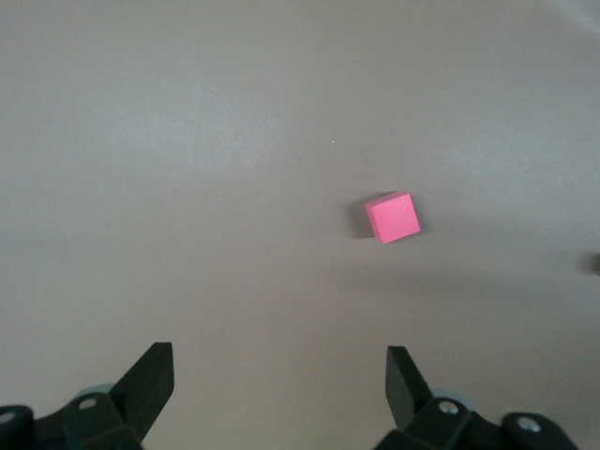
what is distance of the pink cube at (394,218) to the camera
Roughly 0.536 m from the viewpoint.

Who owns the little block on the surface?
I can't tell who owns it from the photo.

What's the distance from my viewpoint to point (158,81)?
Close to 0.567 m.

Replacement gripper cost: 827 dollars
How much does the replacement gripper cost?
The replacement gripper costs 827 dollars.

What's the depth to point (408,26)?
The depth is 0.549 m.

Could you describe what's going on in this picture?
A small pink cube sits on a plain greyish surface, casting soft shadows around it. Two black gripper fingers reach in from the bottom corners, and a dark patch shows at the right edge.

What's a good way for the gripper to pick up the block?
Grip it by two opposite sides.

